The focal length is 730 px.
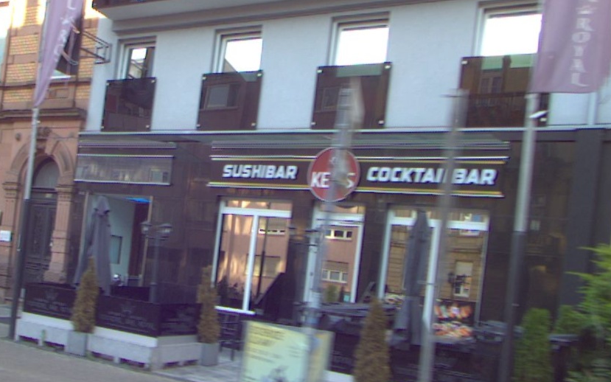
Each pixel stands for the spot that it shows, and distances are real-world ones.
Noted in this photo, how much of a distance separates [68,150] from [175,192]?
3.46 meters

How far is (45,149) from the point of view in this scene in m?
17.5

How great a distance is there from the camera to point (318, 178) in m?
14.3

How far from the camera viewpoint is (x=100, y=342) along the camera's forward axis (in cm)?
1086

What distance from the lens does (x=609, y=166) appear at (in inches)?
492

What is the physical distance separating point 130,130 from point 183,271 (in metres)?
3.55

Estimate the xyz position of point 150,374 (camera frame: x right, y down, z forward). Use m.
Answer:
(-2.24, 2.56, 10.23)

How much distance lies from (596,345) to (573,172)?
3.60m

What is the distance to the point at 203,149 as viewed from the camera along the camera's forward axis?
1563cm

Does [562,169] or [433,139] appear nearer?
[562,169]

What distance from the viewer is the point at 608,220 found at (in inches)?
485

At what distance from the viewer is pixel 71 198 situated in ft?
55.9

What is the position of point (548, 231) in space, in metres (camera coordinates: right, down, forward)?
(3.84, 0.68, 12.66)

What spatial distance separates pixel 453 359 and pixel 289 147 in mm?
6873

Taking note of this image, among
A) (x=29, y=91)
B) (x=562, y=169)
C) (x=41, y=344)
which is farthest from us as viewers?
(x=29, y=91)

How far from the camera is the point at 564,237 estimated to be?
12563 mm

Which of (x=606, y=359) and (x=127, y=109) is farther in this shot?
(x=127, y=109)

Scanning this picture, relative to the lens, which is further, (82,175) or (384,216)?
(82,175)

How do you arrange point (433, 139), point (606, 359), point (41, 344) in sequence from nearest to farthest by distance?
point (606, 359) → point (41, 344) → point (433, 139)

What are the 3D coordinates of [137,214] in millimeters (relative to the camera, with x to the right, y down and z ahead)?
(-4282, 564, 18237)

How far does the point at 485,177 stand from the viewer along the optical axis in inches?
514

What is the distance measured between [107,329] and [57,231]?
684 cm

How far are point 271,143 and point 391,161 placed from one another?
8.18ft
